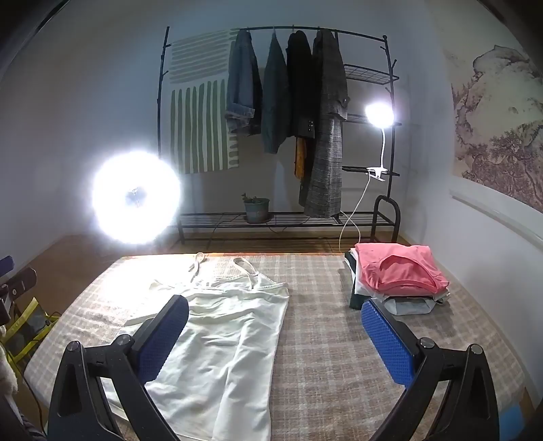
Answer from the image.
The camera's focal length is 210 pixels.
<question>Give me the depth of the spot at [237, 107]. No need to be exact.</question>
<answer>79 cm.</answer>
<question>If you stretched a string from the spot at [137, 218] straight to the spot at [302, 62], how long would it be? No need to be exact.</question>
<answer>104 cm.</answer>
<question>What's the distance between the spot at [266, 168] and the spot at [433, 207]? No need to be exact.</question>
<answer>125 cm.</answer>
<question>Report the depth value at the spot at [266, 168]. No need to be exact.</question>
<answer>149 cm.</answer>
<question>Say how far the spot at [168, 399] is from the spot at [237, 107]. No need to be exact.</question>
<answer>101 cm.</answer>
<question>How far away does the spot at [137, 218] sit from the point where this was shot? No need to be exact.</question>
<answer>61 cm.</answer>
